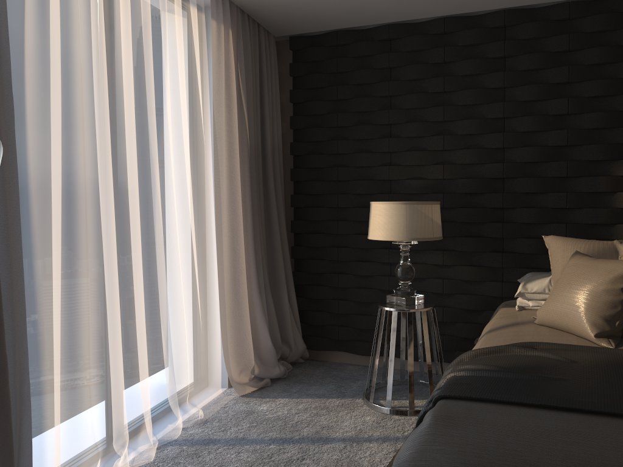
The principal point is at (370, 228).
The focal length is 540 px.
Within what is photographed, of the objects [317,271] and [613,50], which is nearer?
[613,50]

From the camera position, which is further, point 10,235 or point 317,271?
point 317,271

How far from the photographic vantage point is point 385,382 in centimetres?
358

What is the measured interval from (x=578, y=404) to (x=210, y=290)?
2.25 m

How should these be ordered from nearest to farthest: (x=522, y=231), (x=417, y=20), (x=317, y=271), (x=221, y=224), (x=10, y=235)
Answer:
(x=10, y=235)
(x=221, y=224)
(x=522, y=231)
(x=417, y=20)
(x=317, y=271)

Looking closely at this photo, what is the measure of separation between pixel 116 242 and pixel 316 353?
84.2 inches

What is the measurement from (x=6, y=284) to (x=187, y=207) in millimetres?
1267

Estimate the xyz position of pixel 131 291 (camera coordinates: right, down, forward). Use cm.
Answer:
(-109, 29, 243)

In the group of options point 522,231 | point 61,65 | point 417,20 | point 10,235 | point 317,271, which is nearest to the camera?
point 10,235

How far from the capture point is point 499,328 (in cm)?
278

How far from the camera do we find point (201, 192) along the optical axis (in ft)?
10.1

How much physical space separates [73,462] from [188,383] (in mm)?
812

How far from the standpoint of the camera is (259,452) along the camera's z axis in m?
2.65

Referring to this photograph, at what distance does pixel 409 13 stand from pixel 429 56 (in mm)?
315

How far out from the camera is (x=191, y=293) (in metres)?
3.00

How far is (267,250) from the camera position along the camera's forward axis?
389 centimetres

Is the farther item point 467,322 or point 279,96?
point 279,96

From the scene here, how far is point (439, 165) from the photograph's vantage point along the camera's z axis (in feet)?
12.1

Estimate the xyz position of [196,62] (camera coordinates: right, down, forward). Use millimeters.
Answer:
(-969, -921, 2982)

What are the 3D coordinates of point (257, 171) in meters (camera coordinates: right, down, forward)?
(-0.78, -0.39, 3.68)

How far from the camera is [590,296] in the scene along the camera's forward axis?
238 cm

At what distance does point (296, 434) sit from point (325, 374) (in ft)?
3.29

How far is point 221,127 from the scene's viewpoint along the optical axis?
3.24m
